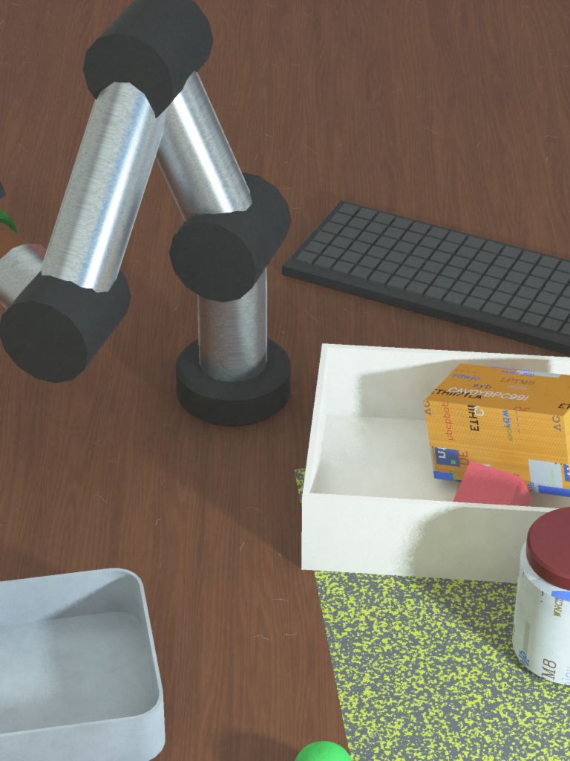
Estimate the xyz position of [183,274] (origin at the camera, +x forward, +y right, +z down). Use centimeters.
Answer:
(163.6, -8.3, -8.7)

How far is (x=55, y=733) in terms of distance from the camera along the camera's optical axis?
1.372 metres

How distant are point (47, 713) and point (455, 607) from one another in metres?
0.324

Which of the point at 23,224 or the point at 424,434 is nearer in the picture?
the point at 424,434

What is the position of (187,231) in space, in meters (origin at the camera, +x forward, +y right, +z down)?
(1.609, -0.079, -0.120)

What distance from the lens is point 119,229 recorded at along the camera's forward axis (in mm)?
1556

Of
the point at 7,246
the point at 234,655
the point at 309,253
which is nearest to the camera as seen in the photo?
the point at 234,655

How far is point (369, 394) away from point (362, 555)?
0.641 feet

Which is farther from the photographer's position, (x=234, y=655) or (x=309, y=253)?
(x=309, y=253)

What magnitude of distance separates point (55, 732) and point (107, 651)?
0.419 ft

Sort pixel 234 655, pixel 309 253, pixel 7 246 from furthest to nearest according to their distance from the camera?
pixel 309 253, pixel 7 246, pixel 234 655

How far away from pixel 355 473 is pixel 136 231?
0.426m

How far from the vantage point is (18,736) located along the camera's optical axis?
1367mm

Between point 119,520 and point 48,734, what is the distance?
0.906ft

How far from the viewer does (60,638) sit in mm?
1500

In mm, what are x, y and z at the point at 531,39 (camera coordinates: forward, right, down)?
(2281, 282, -390)

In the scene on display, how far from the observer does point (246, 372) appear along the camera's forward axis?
66.98 inches

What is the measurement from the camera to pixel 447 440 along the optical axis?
5.301 ft

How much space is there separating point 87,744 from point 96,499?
29.4 cm

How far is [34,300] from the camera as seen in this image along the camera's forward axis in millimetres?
1524

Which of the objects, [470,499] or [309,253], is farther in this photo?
[309,253]

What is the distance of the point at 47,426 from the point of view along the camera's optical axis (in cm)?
171.0

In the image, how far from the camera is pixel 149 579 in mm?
1557
